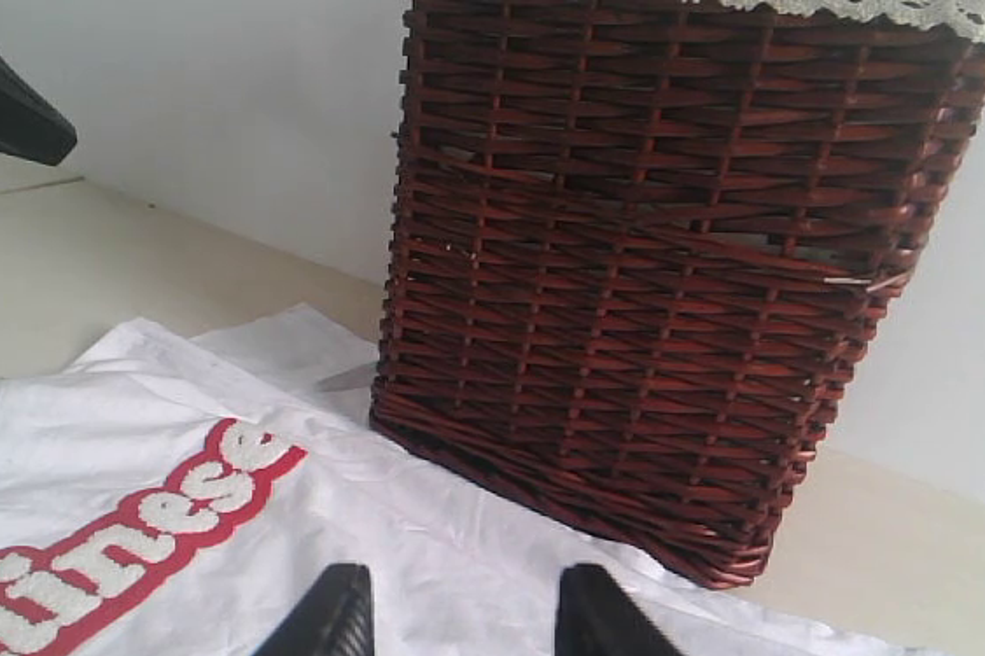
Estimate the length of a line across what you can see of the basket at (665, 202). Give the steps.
Real span ≈ 26.7 cm
Edge pixels: (405, 117), (877, 322)
Span in the image = √((877 − 405)² + (322 − 117)²) = 515 px
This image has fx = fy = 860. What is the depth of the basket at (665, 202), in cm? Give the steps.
Distance = focal length × real span ÷ span in the image = 860 × 26.7 ÷ 515 = 44.6 cm
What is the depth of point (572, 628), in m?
0.103
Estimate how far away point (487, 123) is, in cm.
45.7
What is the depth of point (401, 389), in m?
0.560
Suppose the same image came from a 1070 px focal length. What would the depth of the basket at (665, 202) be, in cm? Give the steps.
Distance = focal length × real span ÷ span in the image = 1070 × 26.7 ÷ 515 = 55.5 cm
